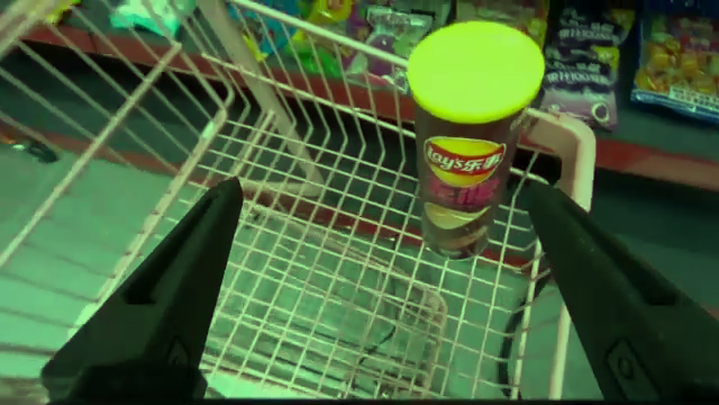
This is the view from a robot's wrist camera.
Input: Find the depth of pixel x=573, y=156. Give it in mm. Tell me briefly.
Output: I'd say 273mm.
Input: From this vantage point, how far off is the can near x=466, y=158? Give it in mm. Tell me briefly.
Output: That's 215mm.
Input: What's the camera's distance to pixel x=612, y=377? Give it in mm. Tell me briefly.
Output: About 86mm from the camera.
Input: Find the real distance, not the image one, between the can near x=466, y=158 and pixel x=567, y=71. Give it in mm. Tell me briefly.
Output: Close to 475mm.
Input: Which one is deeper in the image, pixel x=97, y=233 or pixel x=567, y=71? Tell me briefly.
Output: Pixel x=97, y=233 is farther.
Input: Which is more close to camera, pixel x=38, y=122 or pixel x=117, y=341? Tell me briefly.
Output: Pixel x=117, y=341, it seems.
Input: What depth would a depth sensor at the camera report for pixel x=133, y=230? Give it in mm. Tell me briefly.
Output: Around 1037mm.
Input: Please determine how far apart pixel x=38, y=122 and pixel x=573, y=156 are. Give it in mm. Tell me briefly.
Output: My estimate is 1447mm.
